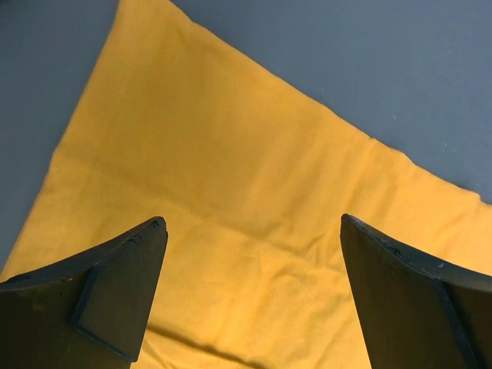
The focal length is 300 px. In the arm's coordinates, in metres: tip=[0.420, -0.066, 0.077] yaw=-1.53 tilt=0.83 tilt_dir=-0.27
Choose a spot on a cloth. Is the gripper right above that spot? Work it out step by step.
Cloth: at (185, 134)
Spot straight below the gripper: (226, 206)
Error right in the image ≈ -0.026 m
Error up in the image ≈ 0.047 m
Image right, in the arm's axes = (cos(yaw), sin(yaw)) = (cos(-1.53), sin(-1.53)) = (0.041, -0.999)
Image up, in the arm's axes = (-sin(yaw), cos(yaw)) = (0.999, 0.041)
Move = error right * image right + error up * image up = -0.026 * (0.041, -0.999) + 0.047 * (0.999, 0.041) = (0.046, 0.028) m
New position = tip + move = (0.420, -0.066) + (0.046, 0.028) = (0.466, -0.038) m
Length of the move = sqrt(0.046^2 + 0.028^2) = 0.054 m
Lined up (within 0.02 m)? 0.054 >= 0.02, so no
